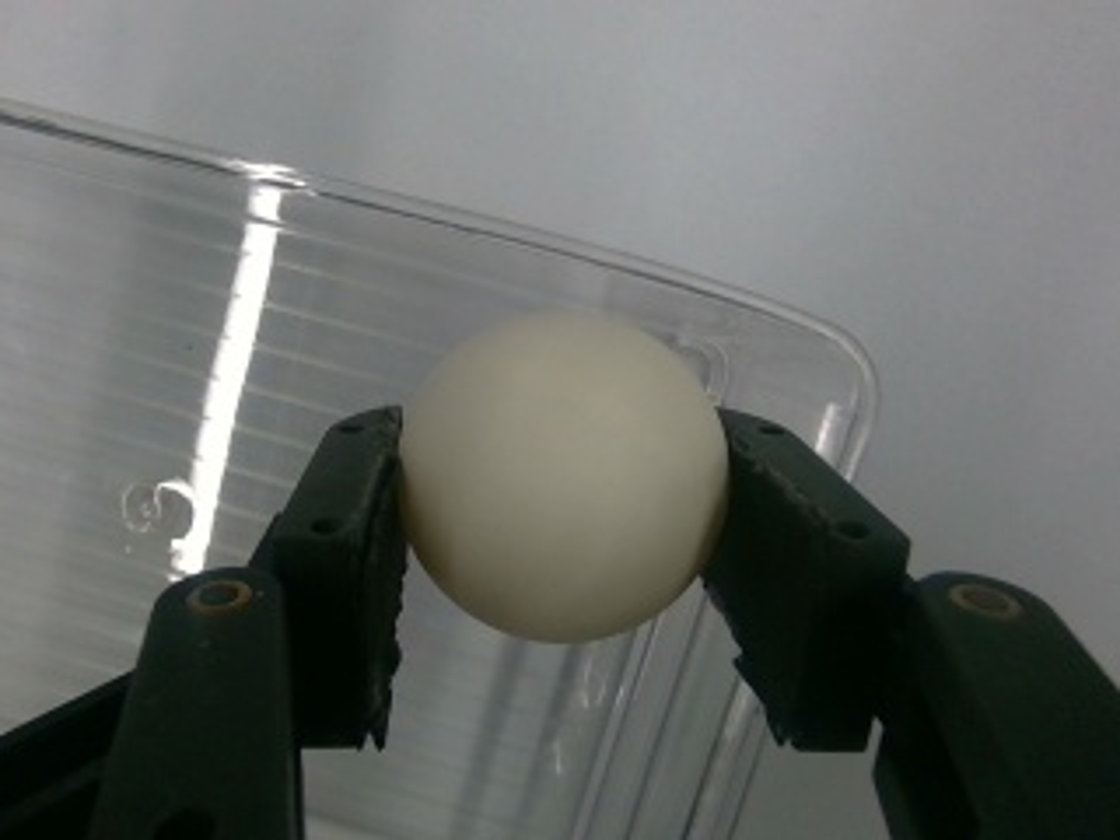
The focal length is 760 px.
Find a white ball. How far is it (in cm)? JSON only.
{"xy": [561, 446], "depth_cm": 8.3}
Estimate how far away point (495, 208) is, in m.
0.17
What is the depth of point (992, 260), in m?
0.17
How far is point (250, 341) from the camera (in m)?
0.18
